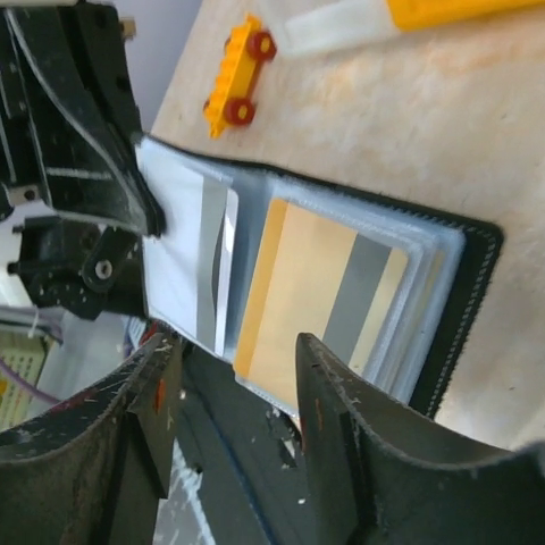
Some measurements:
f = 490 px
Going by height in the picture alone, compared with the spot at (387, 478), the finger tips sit higher.
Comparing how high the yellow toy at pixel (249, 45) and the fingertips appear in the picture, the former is higher.
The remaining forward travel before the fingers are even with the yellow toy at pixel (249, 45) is 38cm.
